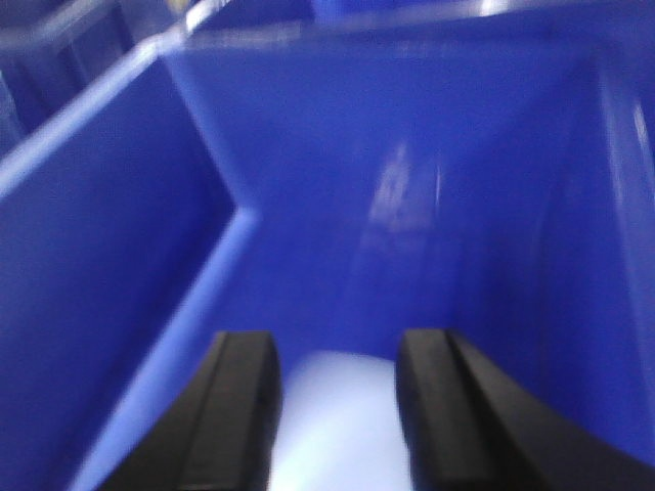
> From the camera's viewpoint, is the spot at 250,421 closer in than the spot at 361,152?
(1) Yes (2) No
(1)
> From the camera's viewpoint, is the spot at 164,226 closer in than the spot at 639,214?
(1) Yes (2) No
(2)
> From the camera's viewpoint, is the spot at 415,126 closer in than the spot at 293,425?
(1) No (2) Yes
(1)
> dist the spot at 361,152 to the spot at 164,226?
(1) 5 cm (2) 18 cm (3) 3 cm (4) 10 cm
(2)
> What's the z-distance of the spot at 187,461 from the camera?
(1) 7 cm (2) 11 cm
(1)
